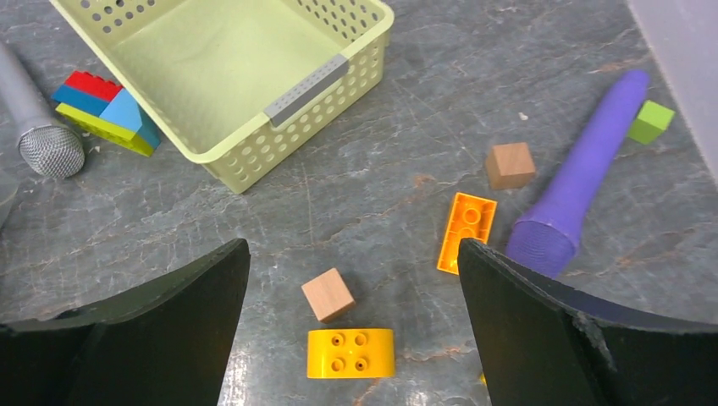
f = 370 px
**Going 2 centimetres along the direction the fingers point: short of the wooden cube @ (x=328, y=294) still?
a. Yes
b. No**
a. Yes

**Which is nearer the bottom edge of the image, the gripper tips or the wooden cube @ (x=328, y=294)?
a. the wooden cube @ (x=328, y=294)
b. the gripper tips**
a. the wooden cube @ (x=328, y=294)

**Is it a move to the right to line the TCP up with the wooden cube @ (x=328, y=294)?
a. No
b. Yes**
a. No

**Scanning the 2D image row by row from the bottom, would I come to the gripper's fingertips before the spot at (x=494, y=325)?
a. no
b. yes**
a. no

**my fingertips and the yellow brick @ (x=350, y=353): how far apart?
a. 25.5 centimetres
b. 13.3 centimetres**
b. 13.3 centimetres

